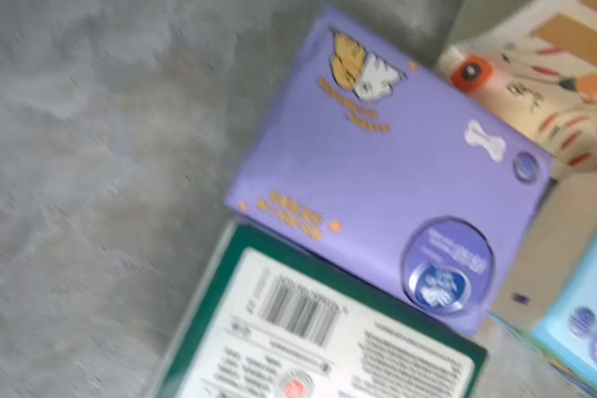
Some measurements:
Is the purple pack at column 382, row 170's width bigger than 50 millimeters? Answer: Yes.
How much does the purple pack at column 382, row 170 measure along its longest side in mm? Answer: Maybe 132 millimeters.
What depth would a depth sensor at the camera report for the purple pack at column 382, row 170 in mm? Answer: The depth is 196 millimeters.
